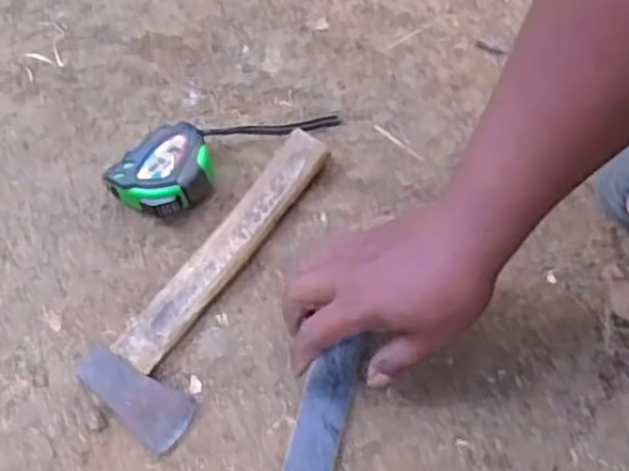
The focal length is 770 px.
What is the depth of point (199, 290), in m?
0.593
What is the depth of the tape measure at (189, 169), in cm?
64.6
